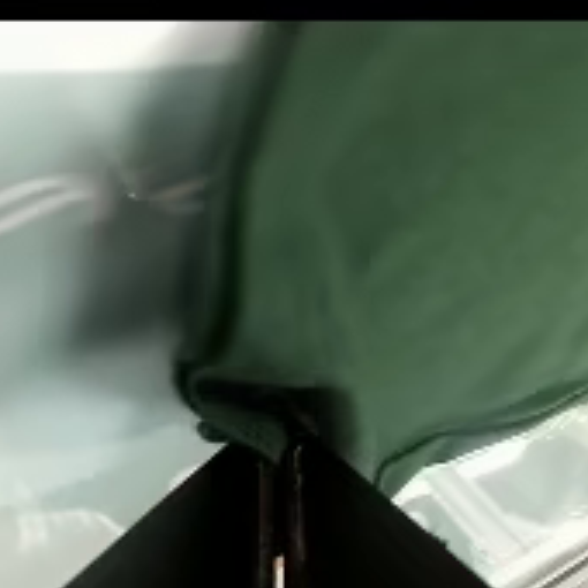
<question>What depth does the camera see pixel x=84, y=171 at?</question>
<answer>11.7 cm</answer>
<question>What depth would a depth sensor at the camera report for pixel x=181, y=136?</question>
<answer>12.3 cm</answer>
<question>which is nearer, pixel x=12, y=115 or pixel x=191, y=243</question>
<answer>pixel x=12, y=115</answer>
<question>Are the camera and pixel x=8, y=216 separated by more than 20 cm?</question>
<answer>no</answer>
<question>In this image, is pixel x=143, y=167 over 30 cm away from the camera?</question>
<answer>no</answer>
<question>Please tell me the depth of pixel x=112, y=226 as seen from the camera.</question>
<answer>12.6 cm</answer>
